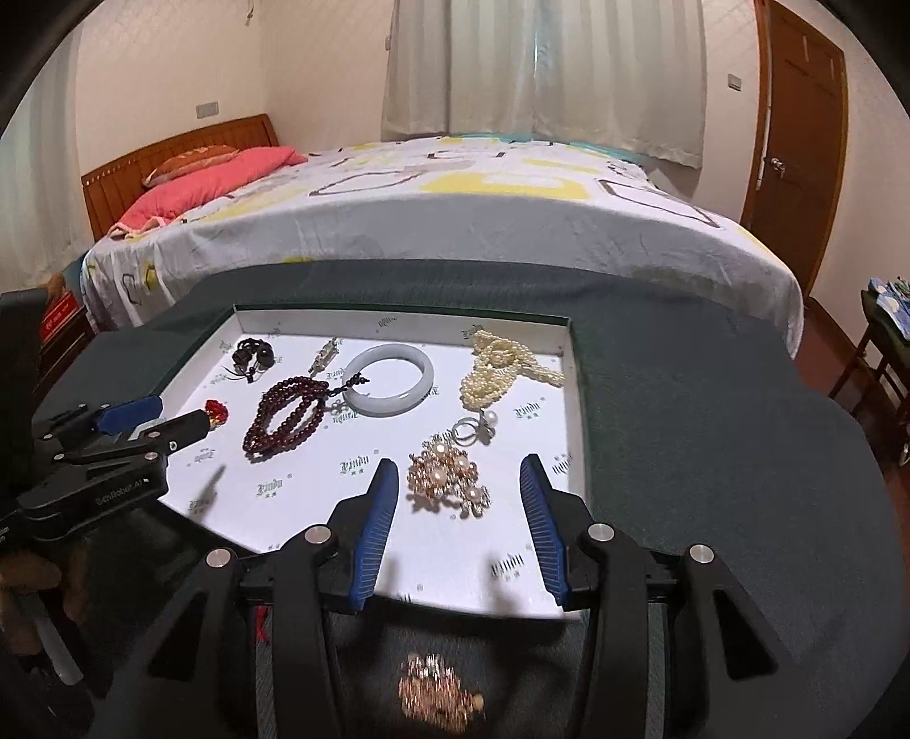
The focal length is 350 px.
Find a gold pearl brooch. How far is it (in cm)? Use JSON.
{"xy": [451, 481], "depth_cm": 19.2}
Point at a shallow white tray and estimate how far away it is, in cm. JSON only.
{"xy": [575, 398], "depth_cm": 21.5}
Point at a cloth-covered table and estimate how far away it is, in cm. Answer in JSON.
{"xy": [710, 431], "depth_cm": 21.7}
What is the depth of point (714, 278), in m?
0.380
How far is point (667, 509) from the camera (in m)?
0.175
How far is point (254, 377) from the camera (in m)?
0.267
